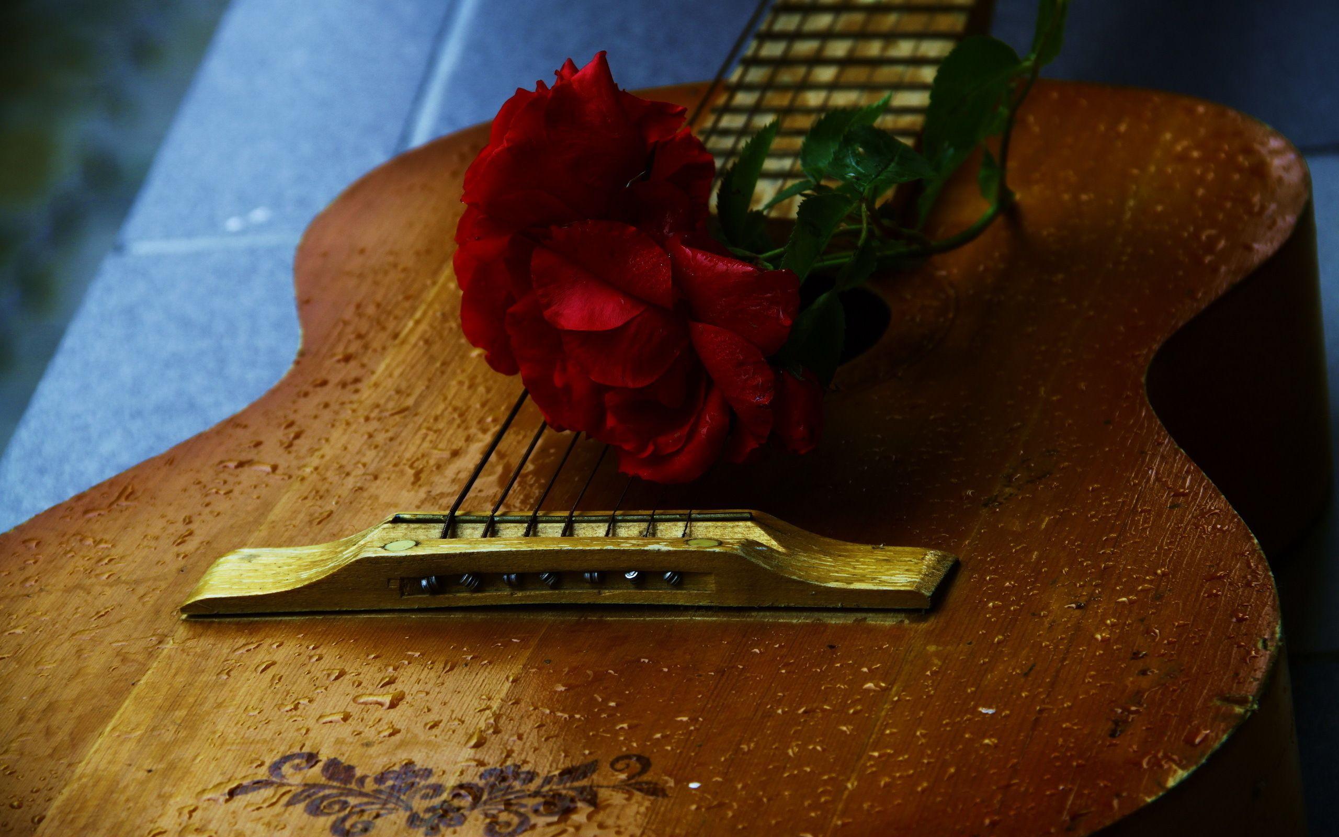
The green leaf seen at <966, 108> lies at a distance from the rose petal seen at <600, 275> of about 5.4 inches.
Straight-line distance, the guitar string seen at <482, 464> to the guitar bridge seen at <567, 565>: 2.3 inches.
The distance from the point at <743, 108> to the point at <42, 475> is 12.1 inches.
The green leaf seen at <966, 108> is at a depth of 21.5 inches.
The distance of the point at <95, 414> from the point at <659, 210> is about 15.3 inches.
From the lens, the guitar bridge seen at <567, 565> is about 18.1 inches away.
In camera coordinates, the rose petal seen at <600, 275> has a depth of 18.1 inches.
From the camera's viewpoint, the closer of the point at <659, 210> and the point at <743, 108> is the point at <659, 210>.
